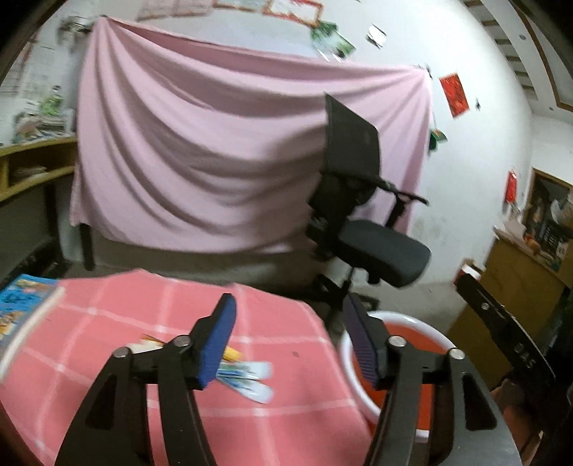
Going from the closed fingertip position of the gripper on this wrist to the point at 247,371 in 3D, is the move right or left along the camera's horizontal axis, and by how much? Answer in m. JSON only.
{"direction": "left", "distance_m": 0.040}

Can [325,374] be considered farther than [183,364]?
Yes

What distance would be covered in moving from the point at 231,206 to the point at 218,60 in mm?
660

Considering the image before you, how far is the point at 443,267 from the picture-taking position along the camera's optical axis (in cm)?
164.4

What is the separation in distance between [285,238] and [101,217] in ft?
2.88

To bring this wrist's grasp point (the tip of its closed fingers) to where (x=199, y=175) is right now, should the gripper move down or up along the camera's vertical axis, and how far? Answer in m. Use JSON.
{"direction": "up", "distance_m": 0.306}

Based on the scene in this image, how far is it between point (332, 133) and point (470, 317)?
35.90 inches

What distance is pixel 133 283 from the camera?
0.25m

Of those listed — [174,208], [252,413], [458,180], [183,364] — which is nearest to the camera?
[183,364]

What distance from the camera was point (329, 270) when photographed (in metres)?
1.27

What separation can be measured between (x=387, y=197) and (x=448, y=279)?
56.89 inches

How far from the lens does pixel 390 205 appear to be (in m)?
1.10

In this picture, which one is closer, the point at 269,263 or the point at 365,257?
the point at 365,257

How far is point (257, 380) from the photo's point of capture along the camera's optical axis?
191 mm

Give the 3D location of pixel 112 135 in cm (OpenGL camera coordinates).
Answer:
(-73.3, 44.3, -61.7)

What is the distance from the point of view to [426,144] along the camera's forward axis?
986mm

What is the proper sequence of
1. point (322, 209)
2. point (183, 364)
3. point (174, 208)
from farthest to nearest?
1. point (174, 208)
2. point (322, 209)
3. point (183, 364)

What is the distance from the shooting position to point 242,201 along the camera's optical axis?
3.049ft

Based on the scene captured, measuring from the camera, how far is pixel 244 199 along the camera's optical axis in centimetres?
93.0

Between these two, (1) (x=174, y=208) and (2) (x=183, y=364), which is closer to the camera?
(2) (x=183, y=364)

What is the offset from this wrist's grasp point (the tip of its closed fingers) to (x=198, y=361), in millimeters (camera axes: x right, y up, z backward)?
(-30, -6, 67)

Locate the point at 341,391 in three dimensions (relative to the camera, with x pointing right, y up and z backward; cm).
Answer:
(6.0, -16.7, -20.0)

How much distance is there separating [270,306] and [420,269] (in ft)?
1.88

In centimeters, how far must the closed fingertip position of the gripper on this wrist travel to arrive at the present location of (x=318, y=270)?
114.6

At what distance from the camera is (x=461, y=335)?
657 mm

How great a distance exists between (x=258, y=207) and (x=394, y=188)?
0.61 metres

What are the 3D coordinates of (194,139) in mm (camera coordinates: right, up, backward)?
(-367, 401, -742)
